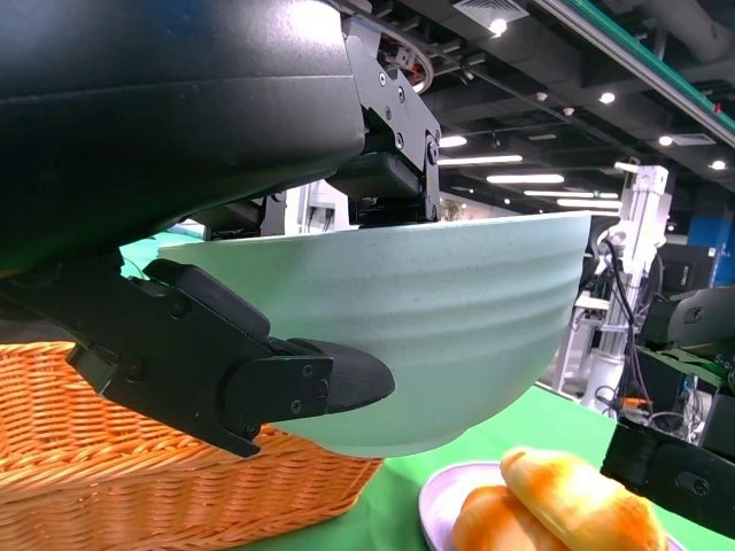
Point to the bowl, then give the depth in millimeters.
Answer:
[459,311], 145 millimeters

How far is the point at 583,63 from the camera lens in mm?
4473

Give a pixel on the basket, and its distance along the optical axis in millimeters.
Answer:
(116, 460), 214 millimeters

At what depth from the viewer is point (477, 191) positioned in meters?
6.069

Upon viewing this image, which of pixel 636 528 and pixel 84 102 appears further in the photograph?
pixel 636 528

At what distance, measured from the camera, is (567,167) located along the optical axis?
19.192ft

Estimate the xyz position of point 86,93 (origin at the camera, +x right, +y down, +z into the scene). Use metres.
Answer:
(-0.044, -0.028, 0.068)

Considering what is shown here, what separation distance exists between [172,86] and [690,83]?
5710mm

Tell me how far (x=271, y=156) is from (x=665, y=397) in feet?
10.438

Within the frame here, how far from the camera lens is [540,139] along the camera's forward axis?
229.03 inches

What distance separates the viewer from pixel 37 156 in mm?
65

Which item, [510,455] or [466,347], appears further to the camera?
[510,455]

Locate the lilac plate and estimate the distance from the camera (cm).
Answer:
[442, 505], 35.2 cm

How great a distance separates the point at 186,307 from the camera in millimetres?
101

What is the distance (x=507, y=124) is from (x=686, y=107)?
1.867m

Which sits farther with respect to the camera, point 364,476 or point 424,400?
point 364,476

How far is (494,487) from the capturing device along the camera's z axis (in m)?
0.313

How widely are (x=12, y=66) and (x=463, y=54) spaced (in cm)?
513.2

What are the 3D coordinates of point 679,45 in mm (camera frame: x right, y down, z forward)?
(2858, -2177, 4160)

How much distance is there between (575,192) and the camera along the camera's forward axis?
6.022 metres
